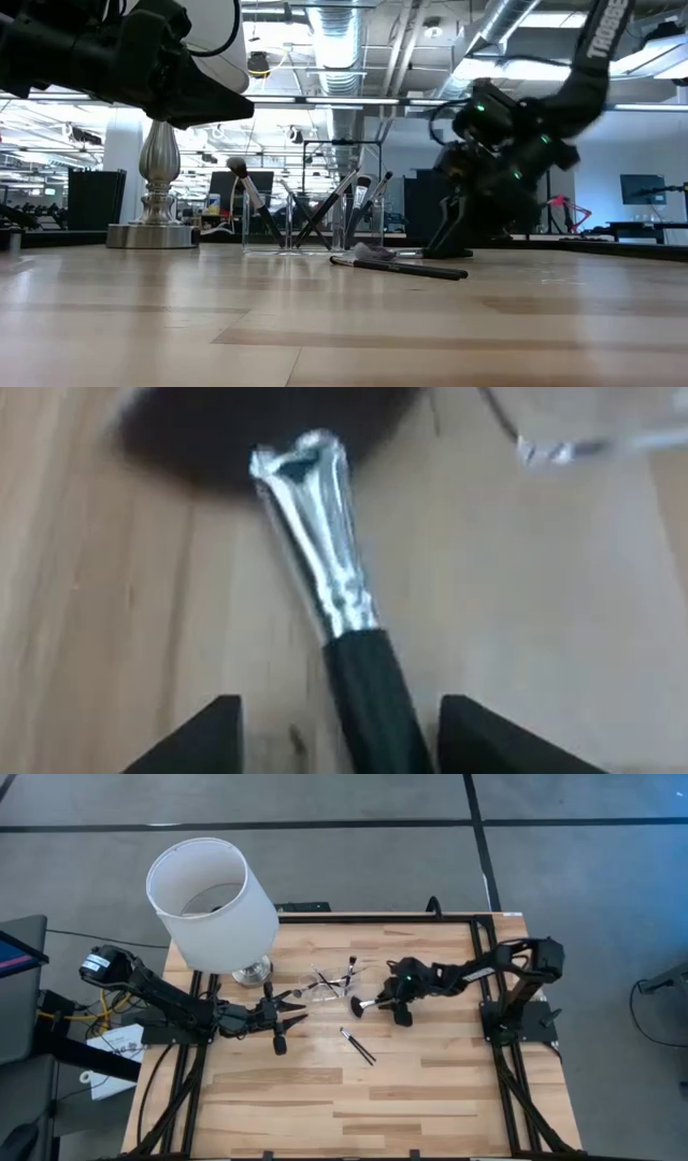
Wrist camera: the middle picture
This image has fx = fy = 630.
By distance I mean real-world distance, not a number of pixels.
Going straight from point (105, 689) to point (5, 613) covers 28mm.
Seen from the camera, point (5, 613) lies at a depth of 121mm.
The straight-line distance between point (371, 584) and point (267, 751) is 39mm.
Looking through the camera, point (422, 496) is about 139mm away.
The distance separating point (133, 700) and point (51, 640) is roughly 22mm.
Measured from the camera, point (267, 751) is 112mm away.
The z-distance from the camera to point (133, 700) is 114mm.
